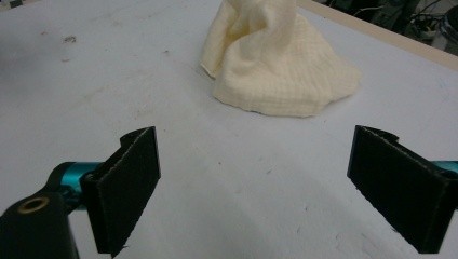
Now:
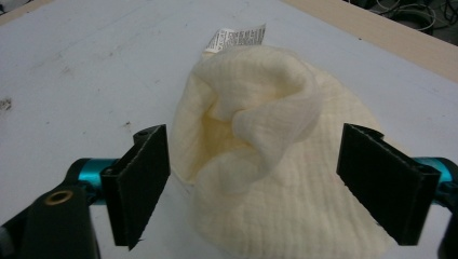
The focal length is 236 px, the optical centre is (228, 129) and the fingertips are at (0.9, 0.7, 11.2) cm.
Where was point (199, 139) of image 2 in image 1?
[223, 44]
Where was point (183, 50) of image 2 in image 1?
[204, 16]
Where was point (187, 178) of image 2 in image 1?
[212, 71]
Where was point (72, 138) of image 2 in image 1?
[126, 58]
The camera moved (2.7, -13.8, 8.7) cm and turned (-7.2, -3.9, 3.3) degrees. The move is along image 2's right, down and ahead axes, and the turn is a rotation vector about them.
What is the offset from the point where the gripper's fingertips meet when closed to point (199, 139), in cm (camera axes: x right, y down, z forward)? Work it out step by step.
In image 1: (223, 44)
Lens distortion: small
Without the rotation = (223, 44) rotated by (7.2, 3.9, -3.3) degrees = (233, 9)
Disparity in y = 9 - 139 = -130 px
Pixels from centre = 9 - 129 = -120 px
Depth = (focal length * move down - pixels from centre * move ahead) / disparity = (236 * (-13.8) - (-120) * 8.7) / (-130) = (-3256.8 - (-1044)) / (-130) = -2212.8 / (-130) = 17.0 cm
Right of the camera = (x - centre x) * depth / focal length = (199 - 228) * 17.0 / 236 = -2.1 cm
Down from the camera = (y - centre y) * depth / focal length = (139 - 129) * 17.0 / 236 = 0.7 cm
Offset = (right, down, depth) - fingertips = (-2.1, 0.7, 17.0) - (0.9, 0.7, 11.2) = (-3.0, 0.0, 5.8) cm
Would the fingertips close on that exact spot? no
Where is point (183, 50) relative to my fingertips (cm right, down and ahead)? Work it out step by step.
In image 1: (204, 16)
Lens distortion: small
Without the rotation = (204, 16) rotated by (7.2, 3.9, -3.3) degrees = (211, -21)
Disparity in y = -21 - 50 = -71 px
Pixels from centre = -21 - 129 = -150 px
Depth = (focal length * move down - pixels from centre * move ahead) / disparity = (236 * (-13.8) - (-150) * 8.7) / (-71) = (-3256.8 - (-1305)) / (-71) = -1951.8 / (-71) = 27.5 cm
Right of the camera = (x - centre x) * depth / focal length = (183 - 228) * 27.5 / 236 = -5.2 cm
Down from the camera = (y - centre y) * depth / focal length = (50 - 129) * 27.5 / 236 = -9.2 cm
Offset = (right, down, depth) - fingertips = (-5.2, -9.2, 27.5) - (0.9, 0.7, 11.2) = (-6.1, -9.9, 16.3) cm
Would the fingertips close on that exact spot? no
